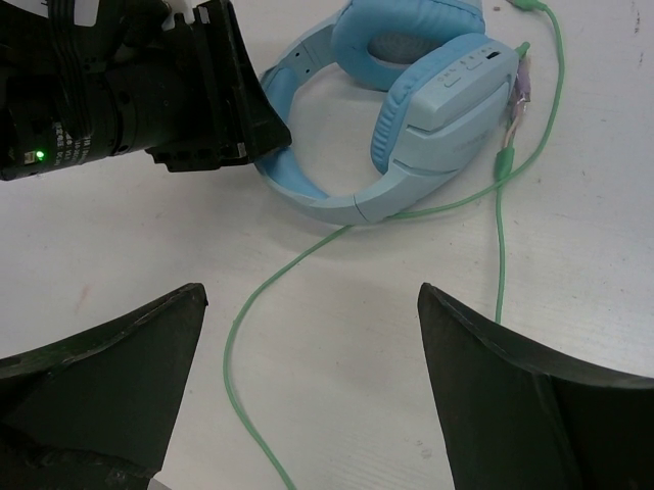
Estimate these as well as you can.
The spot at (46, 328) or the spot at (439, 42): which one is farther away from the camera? The spot at (46, 328).
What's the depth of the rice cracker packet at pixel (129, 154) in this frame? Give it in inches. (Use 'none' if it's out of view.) none
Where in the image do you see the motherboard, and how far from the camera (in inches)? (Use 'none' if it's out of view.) none
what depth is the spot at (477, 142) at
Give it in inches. 11.0 inches.
